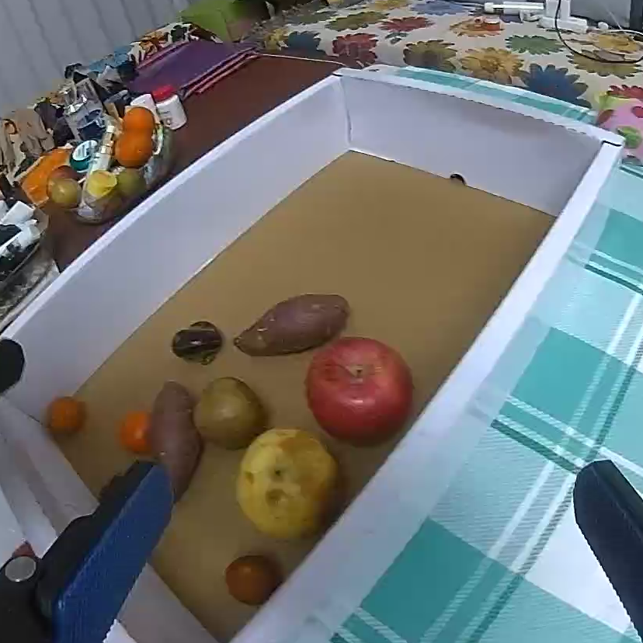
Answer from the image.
Suppose a straight sweep across the picture passes the red apple and then the green-brown fruit at (229, 411). Does it end on the right or left side?
=> left
Is it false or true that the red apple lies on the side of the green-brown fruit at (229, 411) opposite the right?
=> false
If the picture stays fixed, which way must the frame move to put the white box at (487, 352) in the centre, left or right?
=> right
